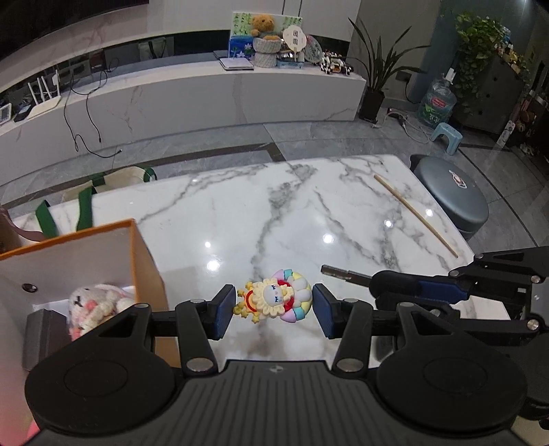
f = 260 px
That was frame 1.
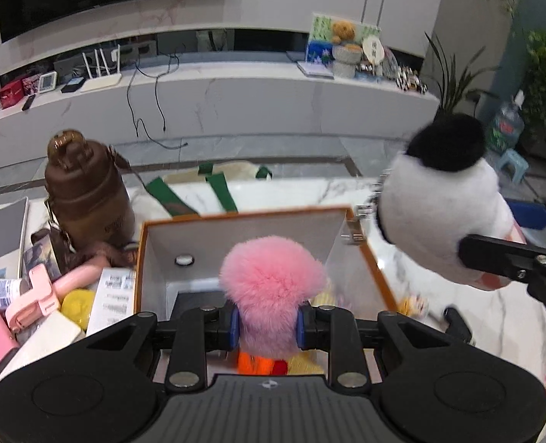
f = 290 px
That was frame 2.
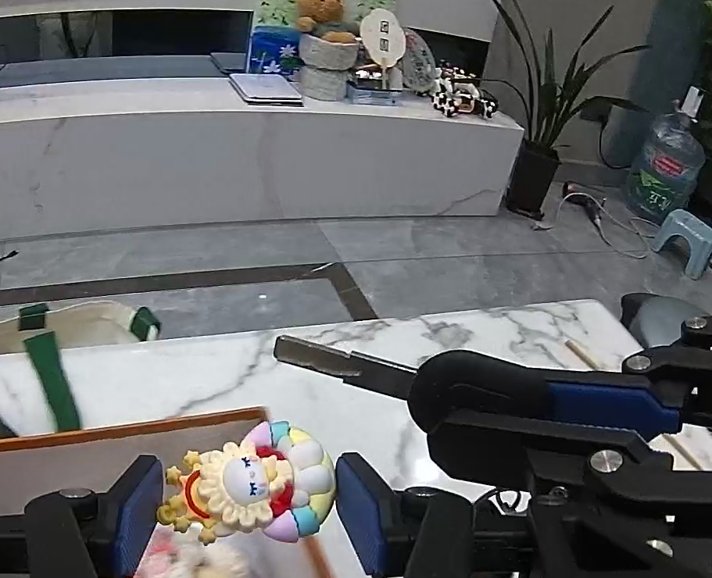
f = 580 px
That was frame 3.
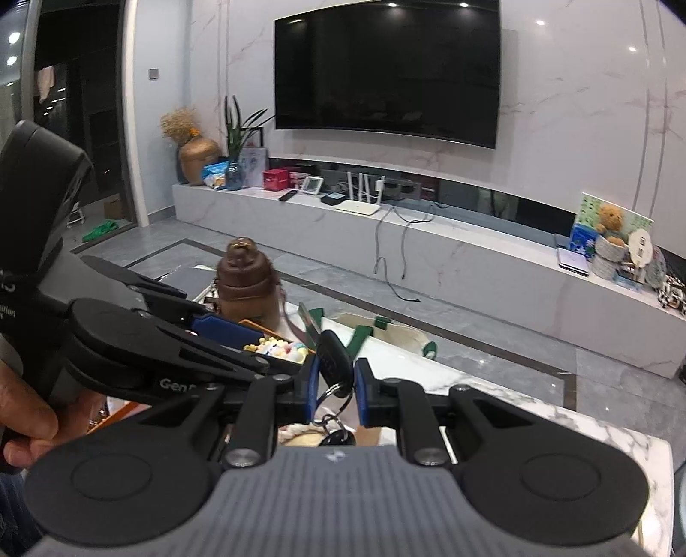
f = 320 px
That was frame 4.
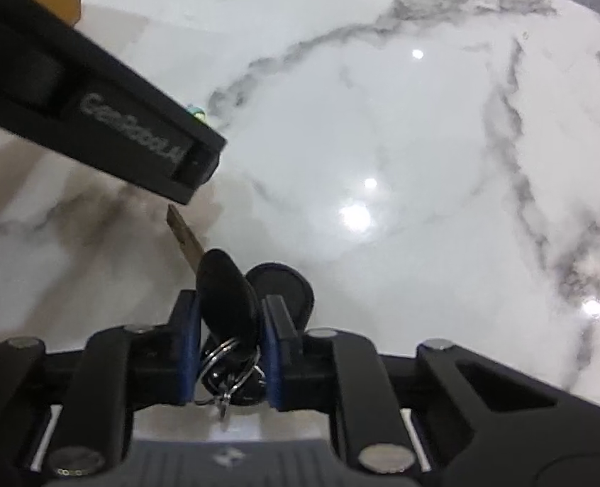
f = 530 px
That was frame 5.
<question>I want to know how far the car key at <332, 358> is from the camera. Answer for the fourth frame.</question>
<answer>14 cm.</answer>
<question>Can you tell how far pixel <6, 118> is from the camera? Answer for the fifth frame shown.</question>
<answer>7 cm.</answer>
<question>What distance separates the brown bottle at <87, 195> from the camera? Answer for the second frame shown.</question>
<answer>28 cm.</answer>
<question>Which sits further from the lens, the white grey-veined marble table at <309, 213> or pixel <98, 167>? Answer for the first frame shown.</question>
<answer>Pixel <98, 167>.</answer>
